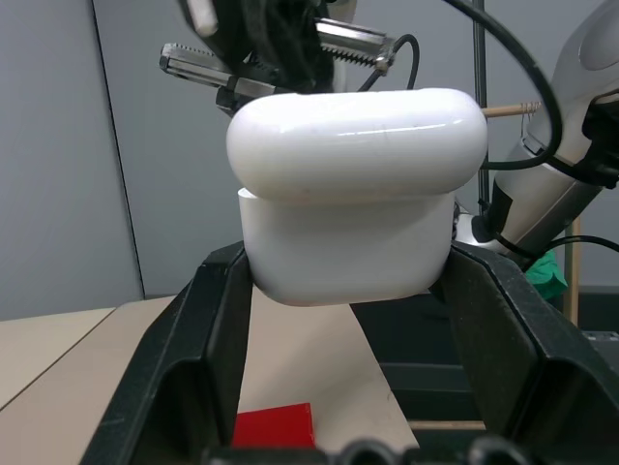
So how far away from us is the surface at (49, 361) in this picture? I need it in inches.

19

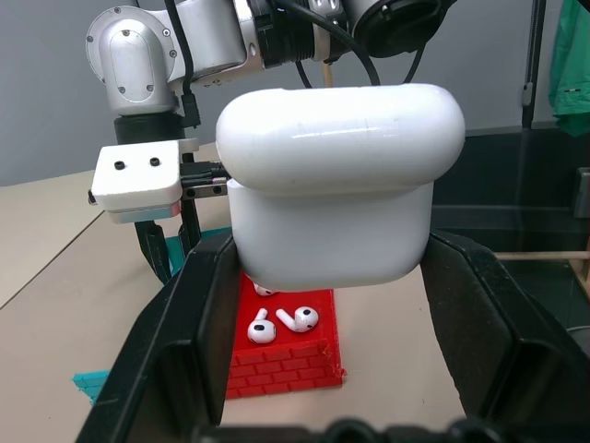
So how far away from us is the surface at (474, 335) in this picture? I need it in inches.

3

